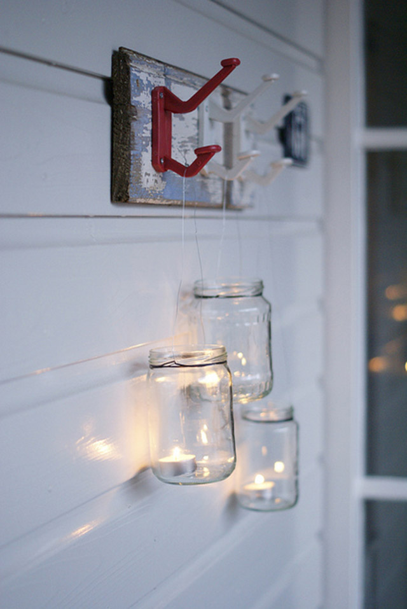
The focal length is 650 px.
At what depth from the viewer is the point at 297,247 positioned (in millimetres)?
1486

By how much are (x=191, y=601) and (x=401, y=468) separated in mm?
897

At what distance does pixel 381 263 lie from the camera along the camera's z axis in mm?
1719

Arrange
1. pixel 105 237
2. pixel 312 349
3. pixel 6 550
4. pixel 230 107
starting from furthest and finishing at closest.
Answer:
1. pixel 312 349
2. pixel 230 107
3. pixel 105 237
4. pixel 6 550

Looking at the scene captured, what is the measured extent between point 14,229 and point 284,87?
35.3 inches

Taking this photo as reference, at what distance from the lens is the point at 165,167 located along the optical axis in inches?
34.3

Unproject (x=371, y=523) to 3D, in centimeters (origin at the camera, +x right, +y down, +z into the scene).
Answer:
(45, 59, 173)

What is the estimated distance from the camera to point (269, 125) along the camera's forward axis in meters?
1.11

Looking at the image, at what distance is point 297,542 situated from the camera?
4.89 feet

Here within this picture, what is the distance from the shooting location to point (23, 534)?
0.70m

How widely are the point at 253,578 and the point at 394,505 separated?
0.64m

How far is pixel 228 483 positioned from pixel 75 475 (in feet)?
1.44

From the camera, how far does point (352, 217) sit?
5.46 feet

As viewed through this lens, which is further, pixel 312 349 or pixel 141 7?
pixel 312 349

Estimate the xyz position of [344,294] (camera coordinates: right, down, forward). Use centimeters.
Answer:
(36, -2, 167)

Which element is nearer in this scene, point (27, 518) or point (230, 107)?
point (27, 518)

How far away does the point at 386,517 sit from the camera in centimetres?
174

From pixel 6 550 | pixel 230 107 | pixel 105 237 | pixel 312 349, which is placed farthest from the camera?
pixel 312 349

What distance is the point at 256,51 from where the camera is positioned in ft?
4.11

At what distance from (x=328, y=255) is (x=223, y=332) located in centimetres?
76

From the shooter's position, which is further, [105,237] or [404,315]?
[404,315]

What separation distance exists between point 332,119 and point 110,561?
4.03ft

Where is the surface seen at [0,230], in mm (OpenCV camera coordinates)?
(-209, -76, 662)
